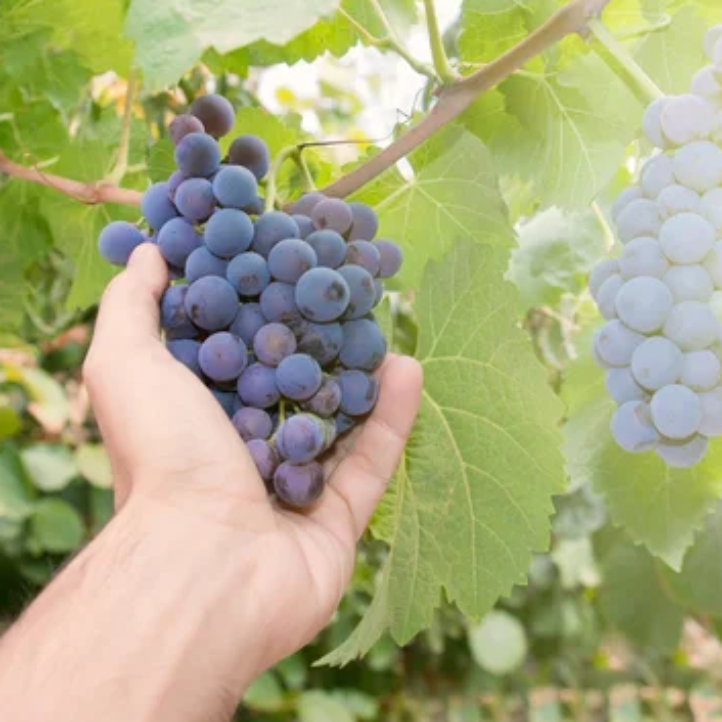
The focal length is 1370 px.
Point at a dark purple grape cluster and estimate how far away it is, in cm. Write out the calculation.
Position in the image: (266, 299)
Opposite edges: (189, 115), (324, 483)
Span in the image = sqrt((324 - 189)**2 + (483 - 115)**2) = 392 px
Actual span ~ 12.3 cm
Distance from the camera = focal length * actual span / span in the image = 1370 * 12.3 / 392 = 43.0 cm
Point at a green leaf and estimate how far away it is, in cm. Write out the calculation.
Position in the image: (465, 457)
Opposite edges: (416, 633), (502, 256)
Span in the image = sqrt((502 - 416)**2 + (633 - 256)**2) = 387 px
Actual span ~ 13.8 cm
Distance from the camera = focal length * actual span / span in the image = 1370 * 13.8 / 387 = 48.9 cm
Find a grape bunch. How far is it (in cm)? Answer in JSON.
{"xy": [704, 248], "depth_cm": 41.4}
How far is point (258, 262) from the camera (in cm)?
42.4
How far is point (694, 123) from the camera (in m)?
0.421
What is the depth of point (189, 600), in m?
0.413
